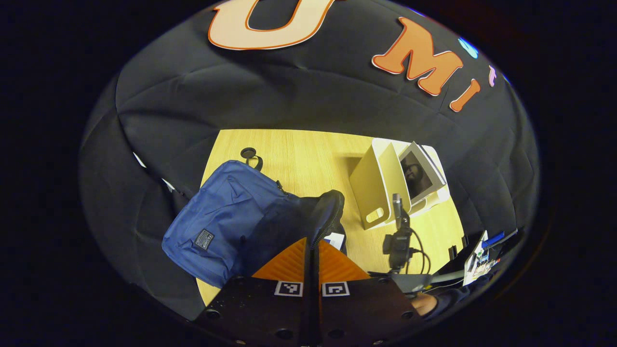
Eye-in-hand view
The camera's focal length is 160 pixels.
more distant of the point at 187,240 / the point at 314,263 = the point at 187,240
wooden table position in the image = 299,154
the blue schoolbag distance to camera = 279 mm
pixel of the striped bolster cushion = no striped bolster cushion in this image
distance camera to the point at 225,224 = 272 mm
